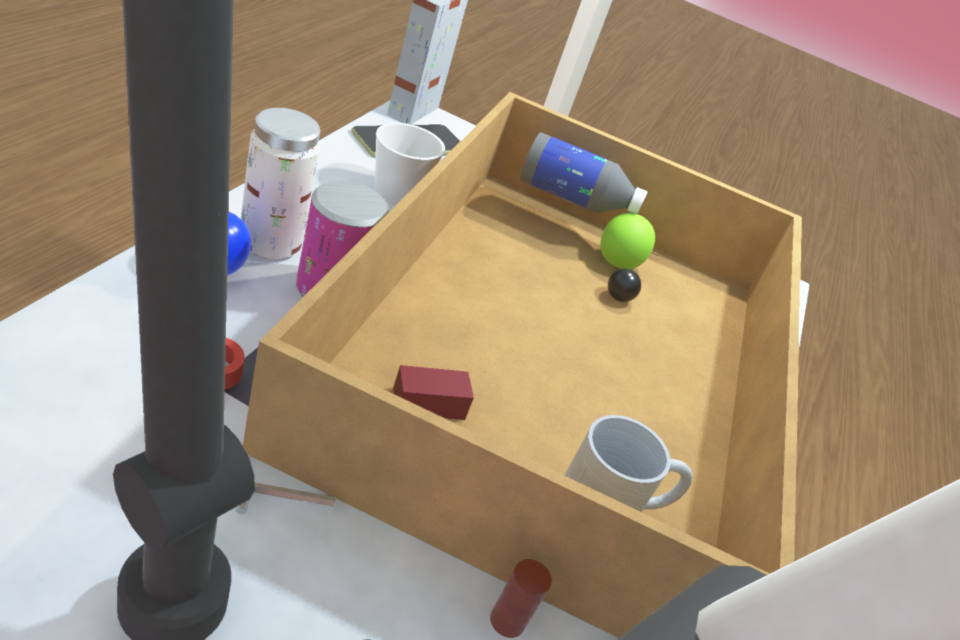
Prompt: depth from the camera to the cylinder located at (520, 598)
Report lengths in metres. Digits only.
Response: 0.557

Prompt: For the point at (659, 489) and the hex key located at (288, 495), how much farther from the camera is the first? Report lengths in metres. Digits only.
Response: 0.120

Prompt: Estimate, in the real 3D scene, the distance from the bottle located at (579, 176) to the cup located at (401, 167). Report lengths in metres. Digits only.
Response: 0.213

